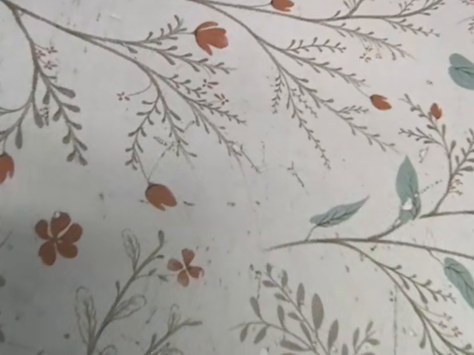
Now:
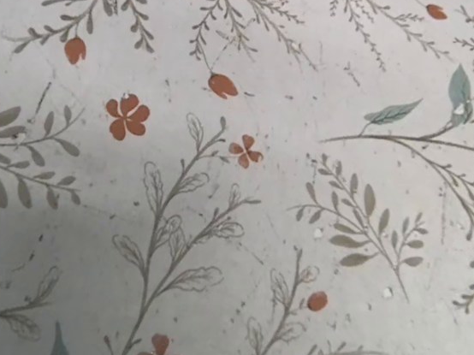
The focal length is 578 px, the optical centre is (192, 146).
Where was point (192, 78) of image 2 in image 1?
[128, 190]
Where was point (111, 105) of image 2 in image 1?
[41, 226]
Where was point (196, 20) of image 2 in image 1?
[132, 127]
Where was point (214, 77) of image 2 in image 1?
[151, 187]
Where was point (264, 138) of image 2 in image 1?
[205, 250]
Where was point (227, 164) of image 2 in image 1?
[165, 283]
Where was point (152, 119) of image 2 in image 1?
[85, 238]
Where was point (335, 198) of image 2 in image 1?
[281, 313]
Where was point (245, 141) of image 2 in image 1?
[184, 256]
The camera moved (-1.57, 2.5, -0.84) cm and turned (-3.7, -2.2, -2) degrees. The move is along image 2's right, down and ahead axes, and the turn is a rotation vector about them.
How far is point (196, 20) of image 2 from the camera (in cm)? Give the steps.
In image 1: (132, 127)
Lens distortion: small, but non-square pixels can throw off triangulation
Depth by eye ≈ 23.1 cm
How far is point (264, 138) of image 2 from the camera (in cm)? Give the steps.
In image 1: (205, 250)
Lens distortion: small, but non-square pixels can throw off triangulation
Depth by eye ≈ 21.9 cm
